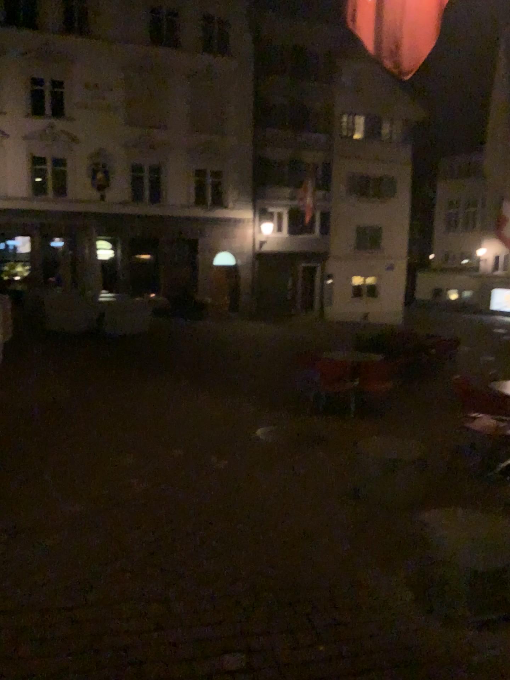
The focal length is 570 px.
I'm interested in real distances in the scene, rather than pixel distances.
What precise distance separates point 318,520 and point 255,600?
3.56 ft

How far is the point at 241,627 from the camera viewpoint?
8.42 ft

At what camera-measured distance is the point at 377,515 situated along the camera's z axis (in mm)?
3863

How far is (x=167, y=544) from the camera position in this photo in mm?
3275

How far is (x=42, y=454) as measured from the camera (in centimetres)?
463

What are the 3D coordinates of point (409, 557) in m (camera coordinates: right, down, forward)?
(0.89, 1.29, 3.27)

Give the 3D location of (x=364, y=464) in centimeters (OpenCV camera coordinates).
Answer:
(95, 115, 493)

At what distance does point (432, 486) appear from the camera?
4.33 m

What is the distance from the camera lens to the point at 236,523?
364 centimetres

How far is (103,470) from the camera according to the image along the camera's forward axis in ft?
14.5

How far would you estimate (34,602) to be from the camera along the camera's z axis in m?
2.63

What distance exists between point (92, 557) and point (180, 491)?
1.11 meters

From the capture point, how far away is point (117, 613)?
8.52 feet

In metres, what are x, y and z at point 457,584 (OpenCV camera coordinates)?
(0.96, 1.19, 2.70)
